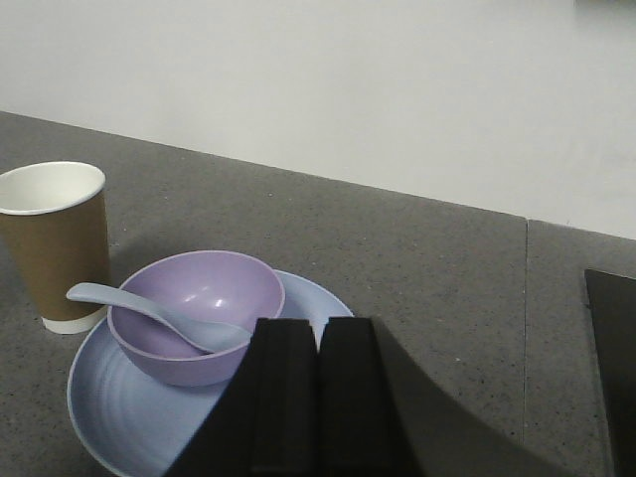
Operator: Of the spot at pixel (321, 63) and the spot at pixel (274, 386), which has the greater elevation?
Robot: The spot at pixel (274, 386).
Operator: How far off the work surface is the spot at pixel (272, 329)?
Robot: 23.5 cm.
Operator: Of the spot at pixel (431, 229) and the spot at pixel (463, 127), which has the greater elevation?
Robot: The spot at pixel (463, 127).
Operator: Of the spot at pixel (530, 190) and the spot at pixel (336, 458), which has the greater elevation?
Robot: The spot at pixel (336, 458).
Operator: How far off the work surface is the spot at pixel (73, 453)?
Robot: 0.0 cm.
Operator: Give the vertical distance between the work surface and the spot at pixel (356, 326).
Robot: 23.3 cm.
